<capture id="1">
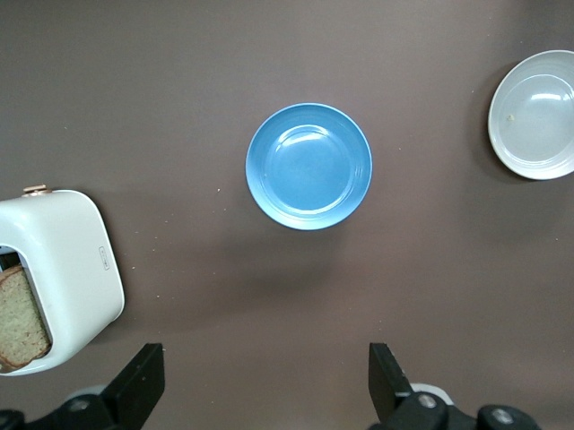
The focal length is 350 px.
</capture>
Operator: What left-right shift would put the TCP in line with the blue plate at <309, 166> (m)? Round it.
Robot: Right by 0.04 metres.
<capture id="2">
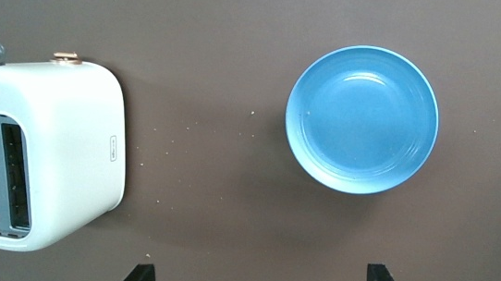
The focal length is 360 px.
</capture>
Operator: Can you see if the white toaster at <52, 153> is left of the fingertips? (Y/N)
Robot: Y.
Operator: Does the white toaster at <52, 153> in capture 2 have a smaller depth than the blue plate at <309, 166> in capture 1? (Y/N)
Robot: Y.
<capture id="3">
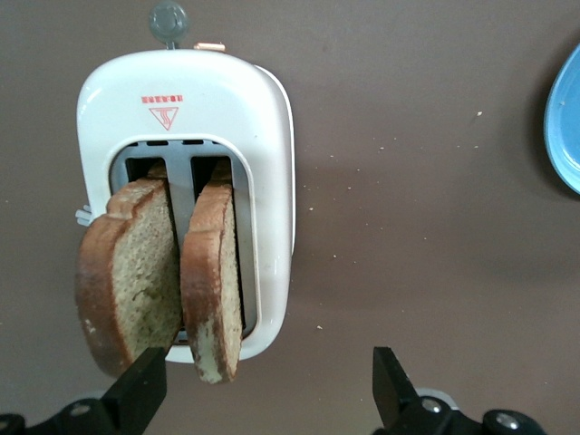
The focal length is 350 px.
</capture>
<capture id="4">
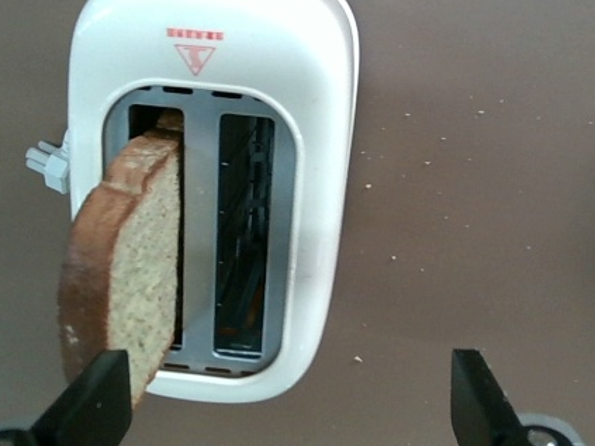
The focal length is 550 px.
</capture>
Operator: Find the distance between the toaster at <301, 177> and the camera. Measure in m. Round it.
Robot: ~0.24 metres.
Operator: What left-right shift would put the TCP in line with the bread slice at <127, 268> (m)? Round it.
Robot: Left by 0.06 metres.
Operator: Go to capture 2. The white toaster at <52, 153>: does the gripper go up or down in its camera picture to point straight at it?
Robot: Up.
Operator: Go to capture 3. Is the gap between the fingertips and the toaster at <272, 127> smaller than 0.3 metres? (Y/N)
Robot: Y.
